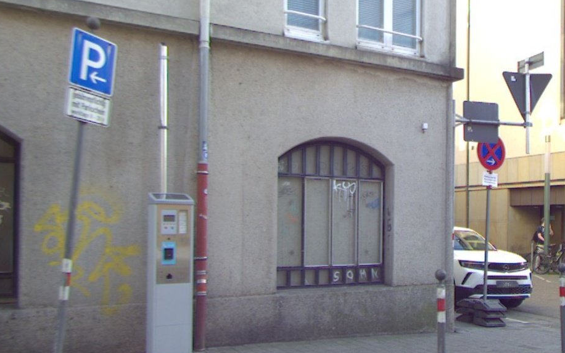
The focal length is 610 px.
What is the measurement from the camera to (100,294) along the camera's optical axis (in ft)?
21.7

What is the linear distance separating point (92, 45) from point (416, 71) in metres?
4.78

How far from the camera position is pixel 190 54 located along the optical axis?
7.12 m

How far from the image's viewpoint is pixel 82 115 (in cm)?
501

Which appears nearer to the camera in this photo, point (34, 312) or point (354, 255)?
point (34, 312)

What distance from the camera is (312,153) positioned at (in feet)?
26.2

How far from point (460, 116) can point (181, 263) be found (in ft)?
15.9

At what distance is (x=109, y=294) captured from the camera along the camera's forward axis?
664 cm

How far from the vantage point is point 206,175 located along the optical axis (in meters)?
7.15

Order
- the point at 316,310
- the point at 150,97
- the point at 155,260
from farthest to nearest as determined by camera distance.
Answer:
the point at 316,310 > the point at 150,97 > the point at 155,260

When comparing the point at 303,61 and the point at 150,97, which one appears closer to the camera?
the point at 150,97

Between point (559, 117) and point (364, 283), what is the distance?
1612 cm

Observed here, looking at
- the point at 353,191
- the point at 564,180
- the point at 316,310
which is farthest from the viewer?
the point at 564,180

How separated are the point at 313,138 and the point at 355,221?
123 cm

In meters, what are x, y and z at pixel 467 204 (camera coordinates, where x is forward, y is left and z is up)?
(25.66, -8.09, -1.15)

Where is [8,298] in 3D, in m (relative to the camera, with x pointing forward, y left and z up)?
(6.61, 2.78, -1.22)

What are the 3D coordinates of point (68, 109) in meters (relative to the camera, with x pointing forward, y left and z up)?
(4.94, 1.61, 0.48)

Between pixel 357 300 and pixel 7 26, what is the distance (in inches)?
192

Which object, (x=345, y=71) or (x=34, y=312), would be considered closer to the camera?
(x=34, y=312)

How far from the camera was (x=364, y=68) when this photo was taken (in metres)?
8.12

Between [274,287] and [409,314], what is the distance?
2.01 meters

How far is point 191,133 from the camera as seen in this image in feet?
23.3

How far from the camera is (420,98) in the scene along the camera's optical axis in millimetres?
8434
